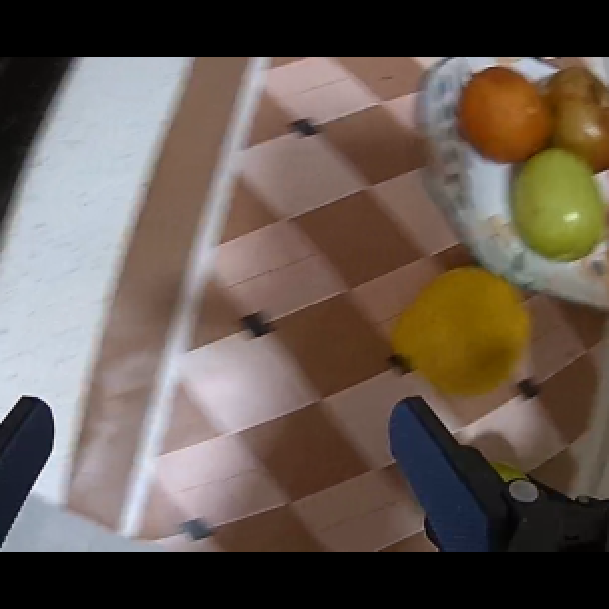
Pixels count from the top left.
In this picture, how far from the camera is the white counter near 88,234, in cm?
23.1 cm.
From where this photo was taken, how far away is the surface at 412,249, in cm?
24.1 cm.
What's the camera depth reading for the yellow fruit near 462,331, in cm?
18.0 cm.
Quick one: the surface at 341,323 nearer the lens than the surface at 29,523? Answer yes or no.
Yes.
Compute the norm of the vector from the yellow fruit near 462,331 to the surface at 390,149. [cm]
12.4 cm.
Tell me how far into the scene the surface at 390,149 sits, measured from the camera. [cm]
24.7 cm.
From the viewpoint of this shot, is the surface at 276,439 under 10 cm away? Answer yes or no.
No.
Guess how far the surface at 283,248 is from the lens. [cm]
23.7 cm.
